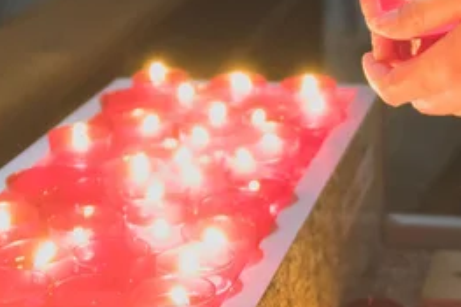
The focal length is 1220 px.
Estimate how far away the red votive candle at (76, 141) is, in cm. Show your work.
Opposite edges: (48, 144), (112, 144)
Actual size: about 6.9 cm
Size in pixels = 112 - 48 = 64 px
Depth = focal length * actual size / size in pixels = 1220 * 6.9 / 64 = 131.5 cm
